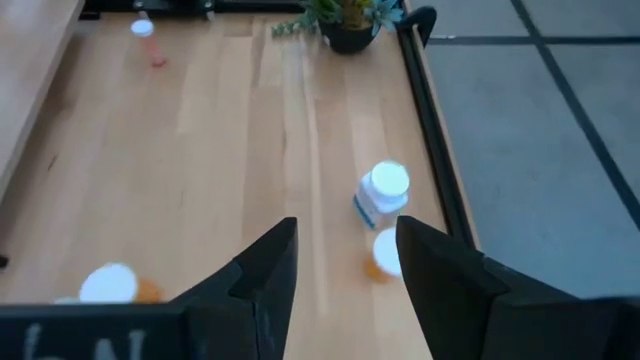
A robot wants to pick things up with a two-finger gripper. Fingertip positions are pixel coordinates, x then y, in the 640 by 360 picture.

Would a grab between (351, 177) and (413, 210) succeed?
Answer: Yes

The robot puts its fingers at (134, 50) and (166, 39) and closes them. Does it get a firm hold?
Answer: Yes

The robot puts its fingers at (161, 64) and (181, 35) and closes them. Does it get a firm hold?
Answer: No

